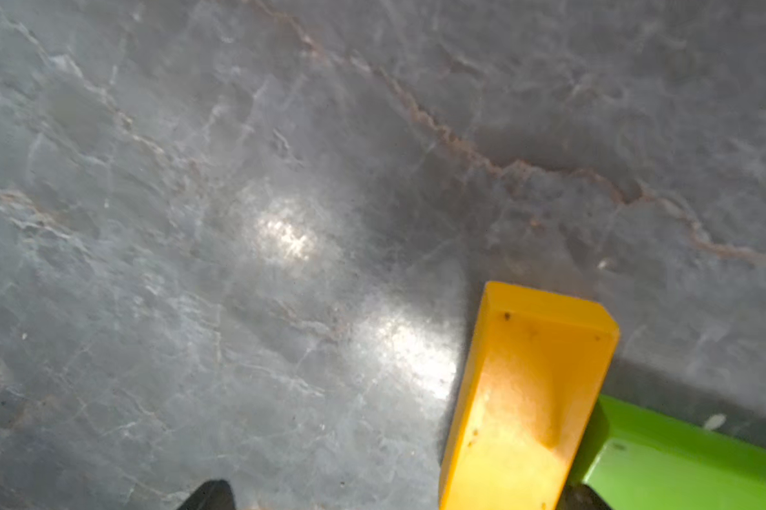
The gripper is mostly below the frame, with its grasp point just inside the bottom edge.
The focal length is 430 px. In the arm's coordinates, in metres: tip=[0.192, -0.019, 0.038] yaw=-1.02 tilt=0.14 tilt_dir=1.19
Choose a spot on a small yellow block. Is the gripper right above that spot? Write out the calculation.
Small yellow block: pixel (524, 411)
Spot straight below the gripper: (401, 410)
Error right in the picture ≈ 0.029 m
Error up in the picture ≈ 0.014 m
Picture right, in the arm's axes = (cos(yaw), sin(yaw)) = (cos(-1.02), sin(-1.02)) = (0.523, -0.852)
Picture up, in the arm's axes = (-sin(yaw), cos(yaw)) = (0.852, 0.523)
Move = error right × picture right + error up × picture up = 0.029 × (0.523, -0.852) + 0.014 × (0.852, 0.523) = (0.027, -0.017) m
Goal = tip + move = (0.192, -0.019) + (0.027, -0.017) = (0.219, -0.036) m
Distance to move = √(0.027² + (-0.017)²) = 0.032 m
Lined up (within 0.02 m)? 0.032 ≥ 0.02, so no
